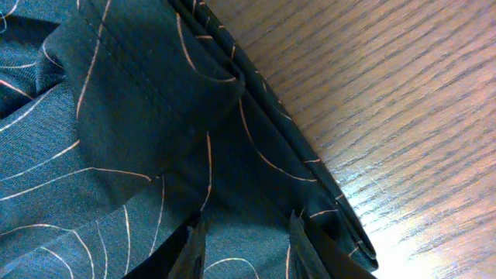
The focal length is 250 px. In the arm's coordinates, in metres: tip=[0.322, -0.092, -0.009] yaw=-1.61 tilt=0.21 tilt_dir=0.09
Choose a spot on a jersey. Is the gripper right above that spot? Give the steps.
Jersey: pixel (139, 101)
Where the gripper would land: (245, 228)
Offset right in the picture ≈ -0.037 m
Offset up in the picture ≈ 0.049 m
Picture right, in the arm's axes = (cos(yaw), sin(yaw)) = (cos(-1.61), sin(-1.61)) = (-0.039, -0.999)
Picture up, in the arm's axes = (-sin(yaw), cos(yaw)) = (0.999, -0.039)
Move = offset right × picture right + offset up × picture up = -0.037 × (-0.039, -0.999) + 0.049 × (0.999, -0.039) = (0.050, 0.035) m
New position = tip + move = (0.322, -0.092) + (0.050, 0.035) = (0.372, -0.057) m
Distance to move = √(0.050² + 0.035²) = 0.061 m
Lined up (within 0.02 m)? 0.061 ≥ 0.02, so no
